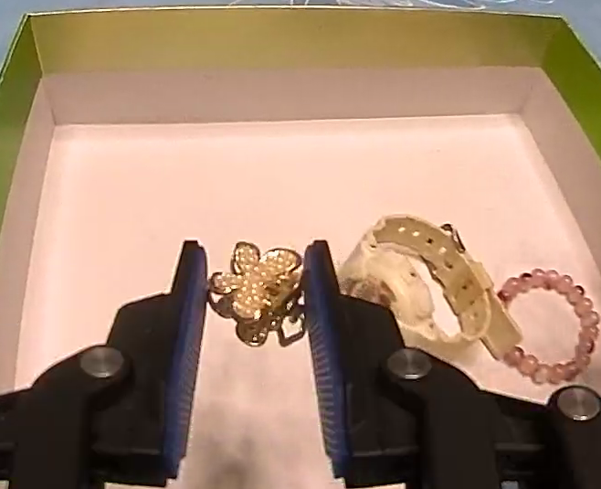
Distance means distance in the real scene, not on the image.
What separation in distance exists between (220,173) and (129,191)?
0.148 ft

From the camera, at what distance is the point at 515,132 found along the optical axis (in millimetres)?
309

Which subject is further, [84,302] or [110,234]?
[110,234]

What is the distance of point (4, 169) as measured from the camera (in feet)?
0.633

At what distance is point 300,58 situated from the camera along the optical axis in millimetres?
255

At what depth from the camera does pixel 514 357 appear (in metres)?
0.229

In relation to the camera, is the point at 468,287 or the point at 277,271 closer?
the point at 277,271

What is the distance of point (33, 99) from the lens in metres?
0.226

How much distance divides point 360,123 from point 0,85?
0.184m

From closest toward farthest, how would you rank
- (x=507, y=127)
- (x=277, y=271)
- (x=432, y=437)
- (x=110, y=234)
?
(x=432, y=437)
(x=277, y=271)
(x=110, y=234)
(x=507, y=127)

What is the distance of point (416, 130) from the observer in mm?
299

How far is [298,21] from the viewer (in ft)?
0.779

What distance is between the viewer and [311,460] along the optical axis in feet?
0.657

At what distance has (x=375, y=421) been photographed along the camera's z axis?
75 mm

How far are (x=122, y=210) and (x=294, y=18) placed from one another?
0.117 m

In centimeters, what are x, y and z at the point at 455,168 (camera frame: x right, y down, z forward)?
(8.2, -3.8, 28.7)

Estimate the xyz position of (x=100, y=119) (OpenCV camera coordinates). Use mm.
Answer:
(-101, -61, 267)

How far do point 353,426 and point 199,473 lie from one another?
13.9cm

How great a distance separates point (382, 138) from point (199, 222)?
10.9 centimetres

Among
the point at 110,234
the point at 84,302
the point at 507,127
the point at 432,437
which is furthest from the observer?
the point at 507,127

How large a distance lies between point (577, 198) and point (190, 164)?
0.200 m

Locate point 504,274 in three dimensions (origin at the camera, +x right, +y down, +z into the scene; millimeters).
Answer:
(96, 17, 253)

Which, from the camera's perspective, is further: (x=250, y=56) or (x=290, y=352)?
(x=250, y=56)
